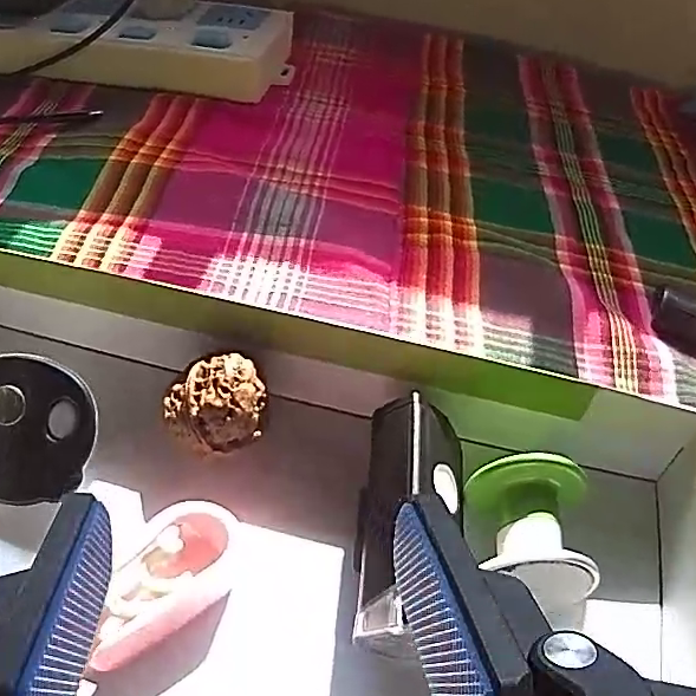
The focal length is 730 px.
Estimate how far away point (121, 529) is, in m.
0.187
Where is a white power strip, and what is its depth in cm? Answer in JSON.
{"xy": [215, 51], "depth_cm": 34.6}
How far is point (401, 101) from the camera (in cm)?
36.9
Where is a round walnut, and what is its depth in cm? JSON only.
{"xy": [215, 403], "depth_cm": 18.6}
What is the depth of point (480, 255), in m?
0.275
